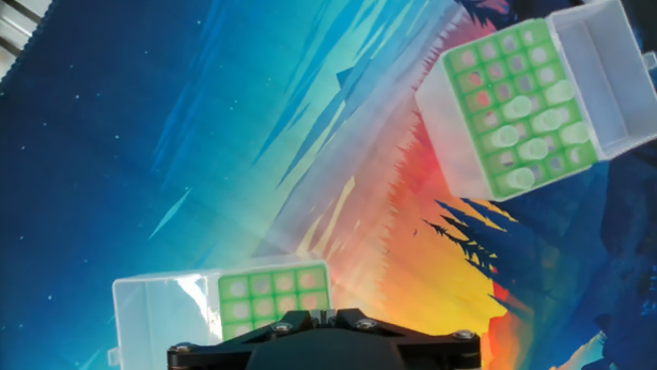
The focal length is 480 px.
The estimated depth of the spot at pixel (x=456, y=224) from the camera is 20.2 in.
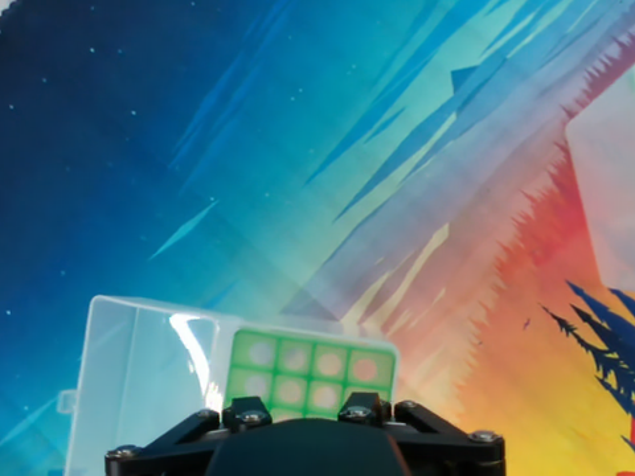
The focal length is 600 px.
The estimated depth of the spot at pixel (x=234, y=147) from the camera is 17.7 in.
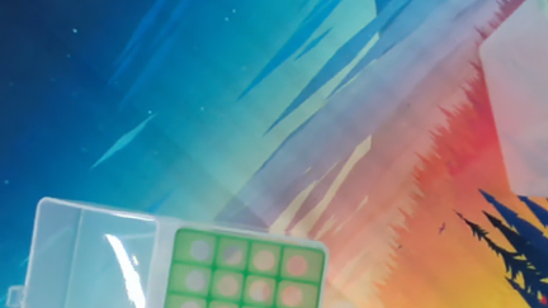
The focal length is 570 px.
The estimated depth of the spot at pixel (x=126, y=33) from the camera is 18.1 in.
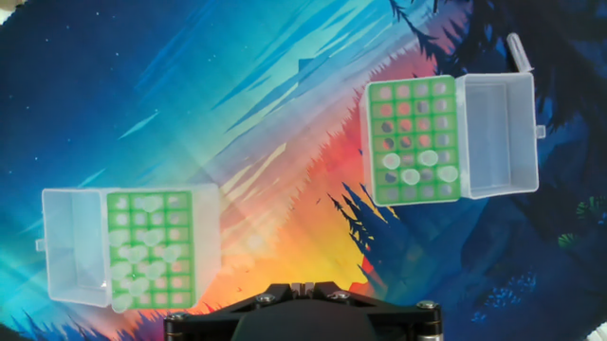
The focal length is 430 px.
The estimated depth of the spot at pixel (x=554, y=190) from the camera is 22.1 in.
